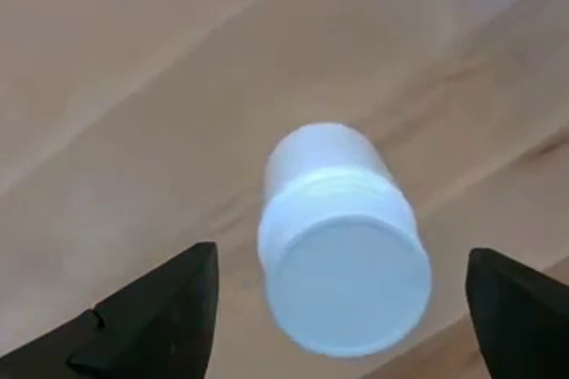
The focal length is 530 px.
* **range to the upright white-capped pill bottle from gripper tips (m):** 0.005
